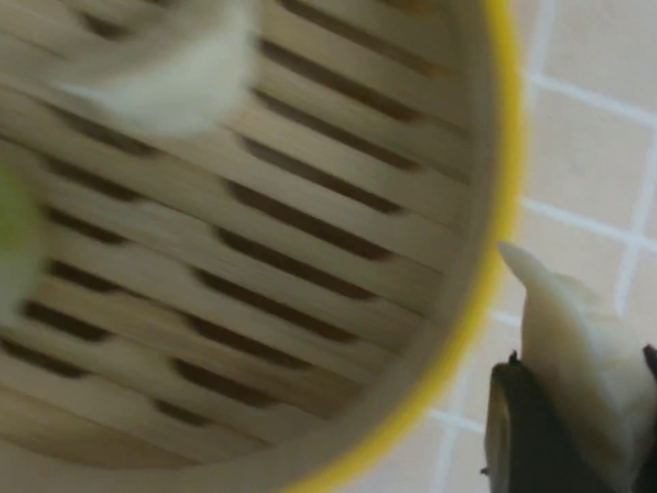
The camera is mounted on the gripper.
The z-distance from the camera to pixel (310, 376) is 19 centimeters.
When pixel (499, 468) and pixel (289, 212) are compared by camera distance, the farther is pixel (289, 212).
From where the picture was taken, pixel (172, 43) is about 17 centimeters away.
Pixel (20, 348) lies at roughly 19 centimeters from the camera.
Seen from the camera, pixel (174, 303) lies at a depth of 18 centimeters.
